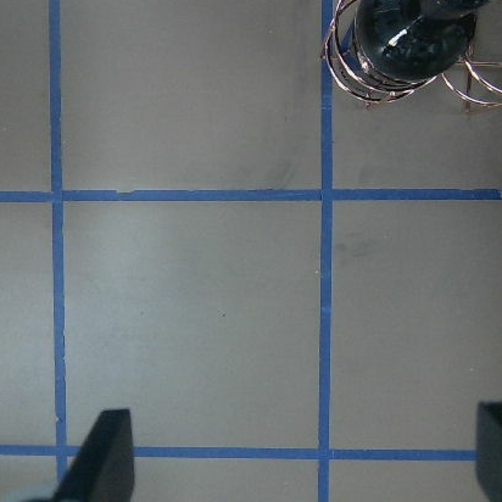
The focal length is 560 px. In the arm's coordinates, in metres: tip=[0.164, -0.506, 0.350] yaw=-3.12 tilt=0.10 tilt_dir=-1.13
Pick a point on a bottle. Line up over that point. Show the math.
Bottle: at (414, 23)
Spot straight below the gripper: (289, 271)
Offset right in the image: about 0.070 m
Offset up in the image: about 0.158 m
Image right, in the arm's axes = (cos(yaw), sin(yaw)) = (cos(-3.12), sin(-3.12)) = (-1.000, -0.022)
Image up, in the arm's axes = (-sin(yaw), cos(yaw)) = (0.022, -1.000)
Move = offset right * image right + offset up * image up = 0.070 * (-1.000, -0.022) + 0.158 * (0.022, -1.000) = (-0.067, -0.160) m
Goal = tip + move = (0.164, -0.506) + (-0.067, -0.160) = (0.097, -0.666) m
Distance to move = sqrt((-0.067)^2 + (-0.160)^2) = 0.173 m
Lined up before the move (within 0.02 m)? 0.173 >= 0.02, so no
